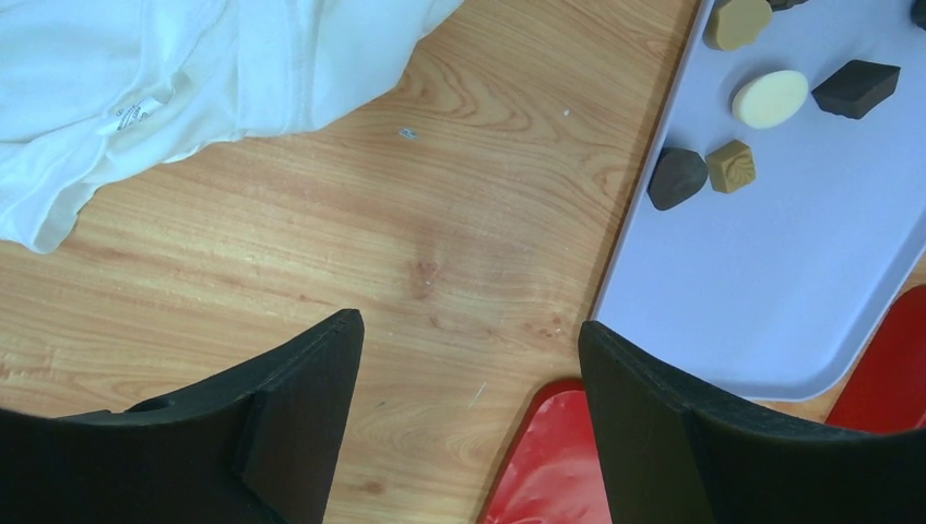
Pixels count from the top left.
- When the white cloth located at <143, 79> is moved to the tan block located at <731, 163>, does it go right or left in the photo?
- right
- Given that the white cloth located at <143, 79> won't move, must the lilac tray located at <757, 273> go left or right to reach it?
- left
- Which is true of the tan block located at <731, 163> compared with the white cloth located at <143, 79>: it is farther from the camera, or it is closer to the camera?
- farther
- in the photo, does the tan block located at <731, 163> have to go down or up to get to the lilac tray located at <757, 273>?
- down
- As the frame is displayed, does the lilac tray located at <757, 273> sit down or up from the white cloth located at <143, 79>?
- down
